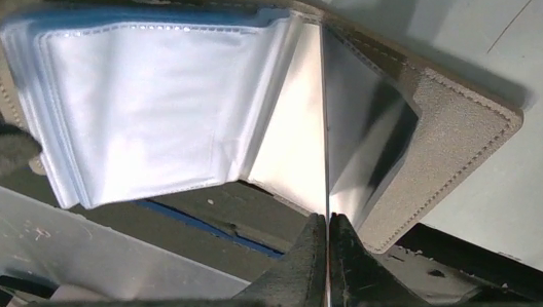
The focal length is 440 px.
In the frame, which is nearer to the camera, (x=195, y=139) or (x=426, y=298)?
(x=195, y=139)

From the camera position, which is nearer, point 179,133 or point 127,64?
point 127,64

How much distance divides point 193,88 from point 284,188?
0.252ft

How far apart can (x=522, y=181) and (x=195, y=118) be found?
0.117 m

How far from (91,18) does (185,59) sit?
26 millimetres

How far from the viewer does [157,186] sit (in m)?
0.178

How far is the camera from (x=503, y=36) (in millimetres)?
111

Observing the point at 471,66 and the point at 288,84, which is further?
the point at 288,84

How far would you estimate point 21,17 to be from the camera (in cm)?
10.6

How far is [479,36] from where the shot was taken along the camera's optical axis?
114 millimetres

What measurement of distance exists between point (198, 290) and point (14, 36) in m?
0.293

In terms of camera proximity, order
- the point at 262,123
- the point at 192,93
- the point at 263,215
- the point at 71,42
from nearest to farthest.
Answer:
the point at 71,42
the point at 192,93
the point at 262,123
the point at 263,215

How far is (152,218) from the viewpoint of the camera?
10.88 inches

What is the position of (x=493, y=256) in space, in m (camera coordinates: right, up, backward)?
(0.104, -0.048, -0.194)

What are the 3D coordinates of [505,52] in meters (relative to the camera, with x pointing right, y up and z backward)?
(0.064, 0.028, -0.115)

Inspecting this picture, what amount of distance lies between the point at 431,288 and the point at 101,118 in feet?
0.609

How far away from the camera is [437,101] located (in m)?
0.131

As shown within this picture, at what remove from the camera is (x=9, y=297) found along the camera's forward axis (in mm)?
598

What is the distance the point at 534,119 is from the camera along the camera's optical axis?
12.7 centimetres

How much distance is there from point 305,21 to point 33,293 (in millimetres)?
532

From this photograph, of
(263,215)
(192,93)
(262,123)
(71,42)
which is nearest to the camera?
(71,42)

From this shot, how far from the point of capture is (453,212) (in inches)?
6.93

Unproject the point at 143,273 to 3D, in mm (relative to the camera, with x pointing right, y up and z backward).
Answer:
(-104, -100, -377)
